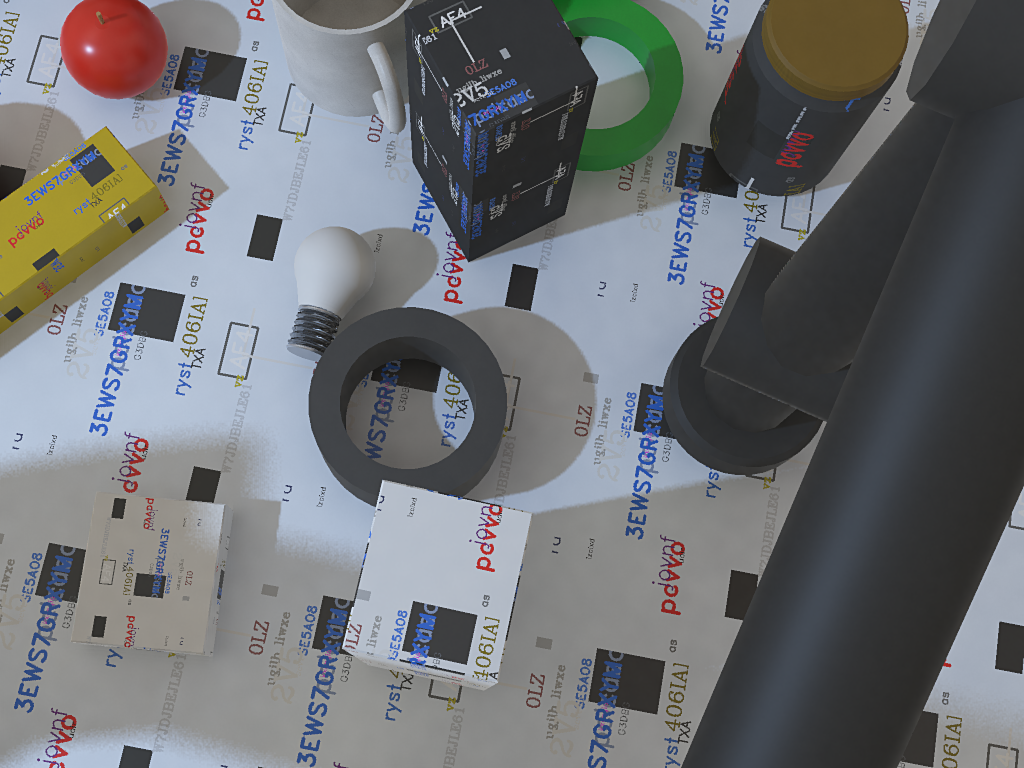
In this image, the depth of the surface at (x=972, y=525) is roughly 341 mm.
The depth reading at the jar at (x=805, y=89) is 700 mm.
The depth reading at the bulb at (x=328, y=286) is 760 mm.
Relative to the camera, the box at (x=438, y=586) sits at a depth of 564 mm.
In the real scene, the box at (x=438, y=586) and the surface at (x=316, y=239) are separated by 274 mm, point to point.
